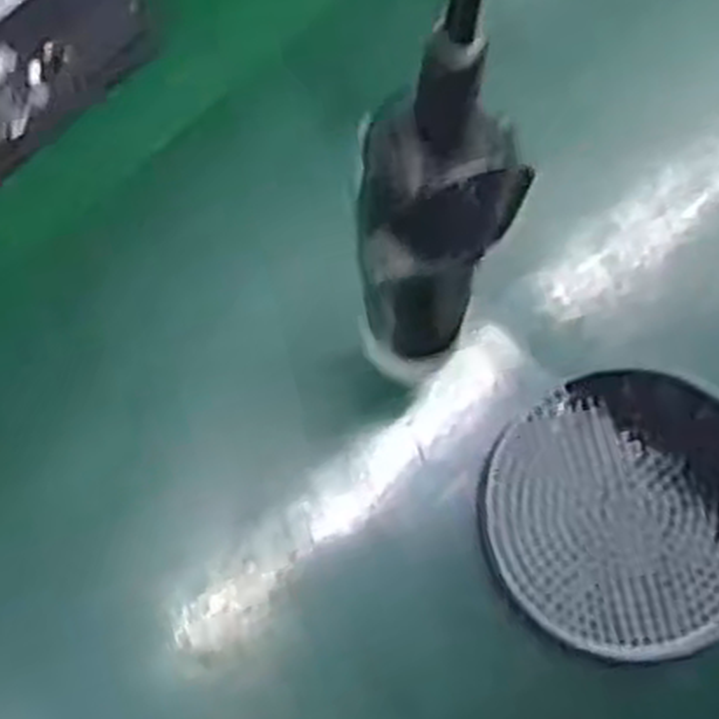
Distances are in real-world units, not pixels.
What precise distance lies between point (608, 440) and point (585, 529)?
37 mm

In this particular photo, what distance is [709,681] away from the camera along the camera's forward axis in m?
0.452

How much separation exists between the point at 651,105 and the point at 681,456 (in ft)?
0.497

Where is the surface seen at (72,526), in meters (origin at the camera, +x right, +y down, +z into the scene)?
(-0.125, 0.073, 0.470)

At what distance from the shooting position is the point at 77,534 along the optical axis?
0.469 m

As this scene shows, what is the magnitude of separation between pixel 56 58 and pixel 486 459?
0.797ft

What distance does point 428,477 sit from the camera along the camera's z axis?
44.8 centimetres

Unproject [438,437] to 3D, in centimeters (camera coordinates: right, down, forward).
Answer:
(3.2, 3.2, 45.2)

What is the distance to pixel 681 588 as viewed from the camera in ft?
1.446

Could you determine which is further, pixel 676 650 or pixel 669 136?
pixel 669 136

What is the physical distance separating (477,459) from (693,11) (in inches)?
8.10

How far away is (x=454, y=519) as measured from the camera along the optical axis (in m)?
0.443

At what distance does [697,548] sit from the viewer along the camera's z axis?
17.42 inches

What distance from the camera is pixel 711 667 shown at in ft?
1.479

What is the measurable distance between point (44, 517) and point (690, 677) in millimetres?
278

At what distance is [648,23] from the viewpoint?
0.477m

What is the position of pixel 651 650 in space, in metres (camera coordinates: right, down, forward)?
(0.114, 0.115, 0.435)

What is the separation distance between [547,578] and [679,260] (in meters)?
0.151

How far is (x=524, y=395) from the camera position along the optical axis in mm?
452
